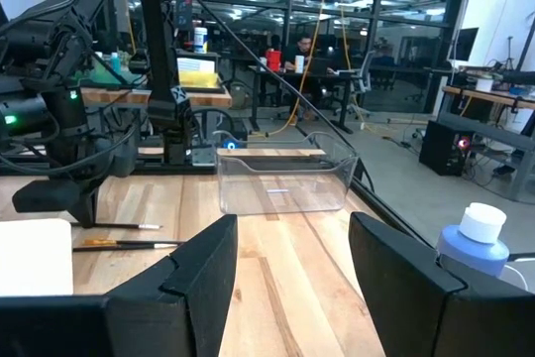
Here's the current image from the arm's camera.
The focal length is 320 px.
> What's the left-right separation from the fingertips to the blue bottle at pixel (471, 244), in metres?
Right by 0.150 metres.
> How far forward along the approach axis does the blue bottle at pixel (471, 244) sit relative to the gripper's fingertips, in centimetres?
12.7 centimetres.
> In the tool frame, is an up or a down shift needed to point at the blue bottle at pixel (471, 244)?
Down.
